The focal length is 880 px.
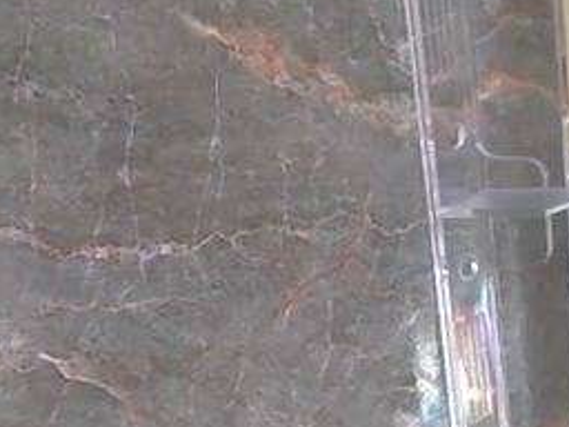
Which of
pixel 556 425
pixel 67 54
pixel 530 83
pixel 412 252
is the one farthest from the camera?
pixel 556 425

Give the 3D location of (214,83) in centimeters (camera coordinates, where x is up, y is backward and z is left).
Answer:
(2.9, -19.9, 1.6)

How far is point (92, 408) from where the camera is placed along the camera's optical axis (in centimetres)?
18.3

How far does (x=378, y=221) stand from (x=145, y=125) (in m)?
0.075

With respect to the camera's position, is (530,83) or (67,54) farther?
(530,83)

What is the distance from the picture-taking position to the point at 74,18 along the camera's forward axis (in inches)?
6.89

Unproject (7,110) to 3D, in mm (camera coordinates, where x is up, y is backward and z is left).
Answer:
(20, -167, 54)

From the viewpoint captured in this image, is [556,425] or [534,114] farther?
[556,425]

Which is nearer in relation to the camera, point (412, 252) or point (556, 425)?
point (412, 252)

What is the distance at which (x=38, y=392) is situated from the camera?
174 mm

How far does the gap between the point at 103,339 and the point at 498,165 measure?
0.133m

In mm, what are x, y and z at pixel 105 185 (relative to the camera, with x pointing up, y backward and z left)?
(6, -182, 38)

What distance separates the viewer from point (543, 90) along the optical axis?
0.901 ft

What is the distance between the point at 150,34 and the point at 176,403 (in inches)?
3.22

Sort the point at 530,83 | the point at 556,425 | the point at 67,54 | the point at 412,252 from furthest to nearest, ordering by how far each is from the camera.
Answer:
the point at 556,425 > the point at 530,83 > the point at 412,252 > the point at 67,54

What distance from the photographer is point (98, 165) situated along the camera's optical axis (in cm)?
18.1

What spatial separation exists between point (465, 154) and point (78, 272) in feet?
0.399

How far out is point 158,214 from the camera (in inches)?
7.53

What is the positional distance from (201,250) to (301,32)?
5.7 cm

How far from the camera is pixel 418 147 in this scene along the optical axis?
0.244 m

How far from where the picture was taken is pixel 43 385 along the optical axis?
174 millimetres

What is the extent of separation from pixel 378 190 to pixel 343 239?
0.017 m

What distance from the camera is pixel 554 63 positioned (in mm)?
277
